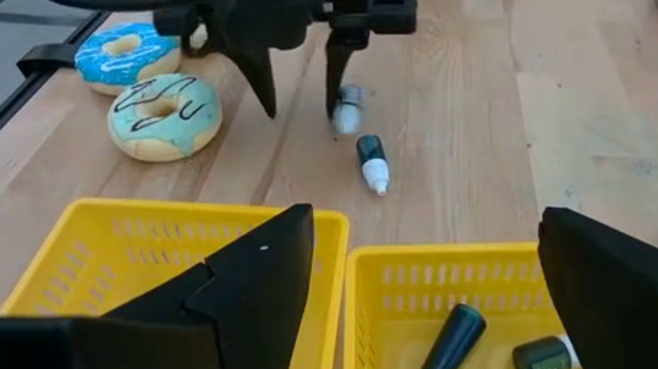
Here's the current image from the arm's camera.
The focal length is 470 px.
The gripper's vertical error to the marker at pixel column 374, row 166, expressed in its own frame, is 0.073 m down.
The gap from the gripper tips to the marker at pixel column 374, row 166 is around 0.216 m.
